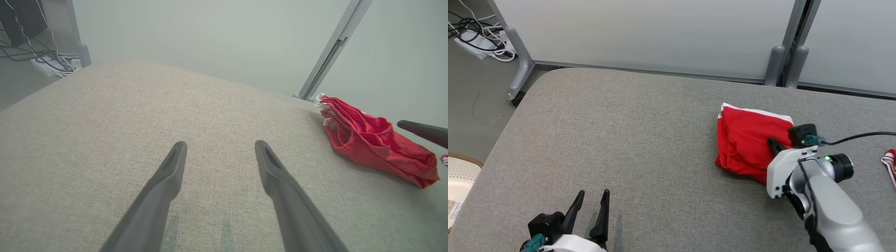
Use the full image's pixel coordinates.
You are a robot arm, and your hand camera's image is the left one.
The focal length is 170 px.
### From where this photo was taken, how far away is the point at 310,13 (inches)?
22.0 inches

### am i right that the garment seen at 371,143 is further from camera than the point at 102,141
yes

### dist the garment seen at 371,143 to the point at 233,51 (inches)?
21.7 inches

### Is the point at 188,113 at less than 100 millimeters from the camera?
no

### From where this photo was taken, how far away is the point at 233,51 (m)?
0.661 meters

